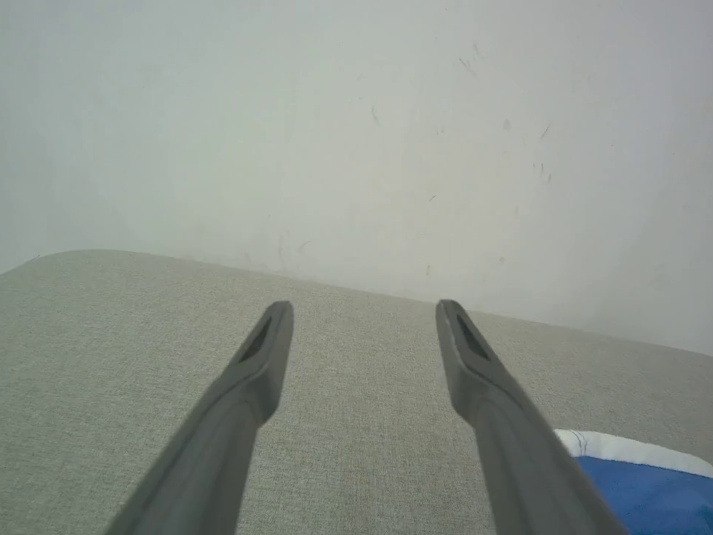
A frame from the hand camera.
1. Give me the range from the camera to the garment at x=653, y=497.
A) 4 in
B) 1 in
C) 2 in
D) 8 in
D
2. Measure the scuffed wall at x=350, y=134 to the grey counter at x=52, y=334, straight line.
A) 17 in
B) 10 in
A
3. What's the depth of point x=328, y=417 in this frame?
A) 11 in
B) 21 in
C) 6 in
A
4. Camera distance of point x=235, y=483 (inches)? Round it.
3 in
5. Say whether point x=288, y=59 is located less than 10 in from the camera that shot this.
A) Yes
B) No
B
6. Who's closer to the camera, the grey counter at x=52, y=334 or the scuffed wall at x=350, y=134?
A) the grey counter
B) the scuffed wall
A
